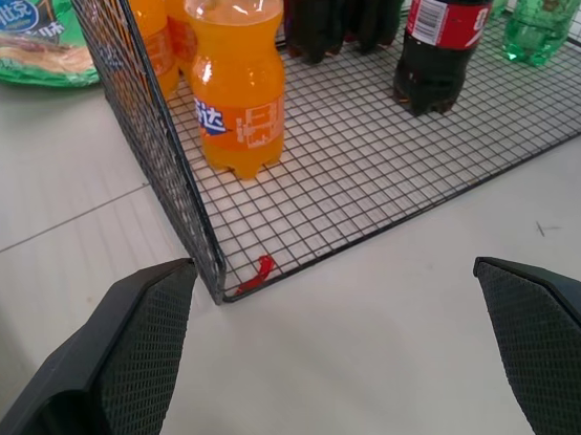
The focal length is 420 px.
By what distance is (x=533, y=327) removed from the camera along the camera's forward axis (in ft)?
0.26

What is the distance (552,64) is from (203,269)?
42.8 centimetres

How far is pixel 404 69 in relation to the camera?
0.34 m

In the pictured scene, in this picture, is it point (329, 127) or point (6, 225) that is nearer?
point (6, 225)

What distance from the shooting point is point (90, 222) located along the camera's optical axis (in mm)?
289

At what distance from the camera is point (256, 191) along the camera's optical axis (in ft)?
1.01

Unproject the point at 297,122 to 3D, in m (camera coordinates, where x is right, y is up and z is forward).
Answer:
(0.006, 0.083, 0.365)

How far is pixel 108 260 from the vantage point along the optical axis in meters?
0.27

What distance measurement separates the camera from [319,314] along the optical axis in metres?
0.24

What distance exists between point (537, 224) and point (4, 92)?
1.538 ft

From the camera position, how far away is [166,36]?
335 mm

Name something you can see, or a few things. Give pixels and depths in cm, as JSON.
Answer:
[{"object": "green chip bag", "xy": [26, 40], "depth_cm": 38.9}]

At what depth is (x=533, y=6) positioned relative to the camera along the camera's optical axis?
387 millimetres

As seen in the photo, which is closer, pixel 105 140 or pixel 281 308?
pixel 281 308

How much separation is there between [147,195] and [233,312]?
12.1 centimetres

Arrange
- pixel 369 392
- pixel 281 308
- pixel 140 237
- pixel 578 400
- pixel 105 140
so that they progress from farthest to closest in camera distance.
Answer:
pixel 105 140
pixel 140 237
pixel 281 308
pixel 369 392
pixel 578 400

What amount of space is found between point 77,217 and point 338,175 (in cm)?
19.2

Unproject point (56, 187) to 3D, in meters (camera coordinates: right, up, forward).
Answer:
(-0.176, 0.023, 0.312)
